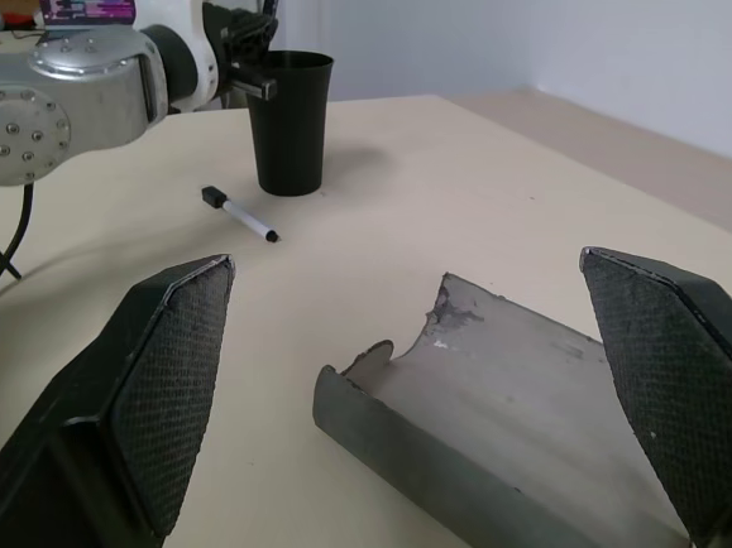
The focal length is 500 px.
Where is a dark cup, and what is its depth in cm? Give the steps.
Pixel: (300, 157)
Edge pixels: (251, 119), (324, 127)
Size in pixels = √((324 − 251)² + (127 − 119)²) = 73 px
True size ≈ 6.3 cm
Distance from the camera = focal length × true size / size in pixels = 500 × 6.3 / 73 = 43.2 cm
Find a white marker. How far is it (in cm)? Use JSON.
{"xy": [215, 197], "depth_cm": 41.8}
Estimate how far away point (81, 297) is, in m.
0.312
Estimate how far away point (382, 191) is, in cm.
46.2
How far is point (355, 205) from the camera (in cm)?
43.8
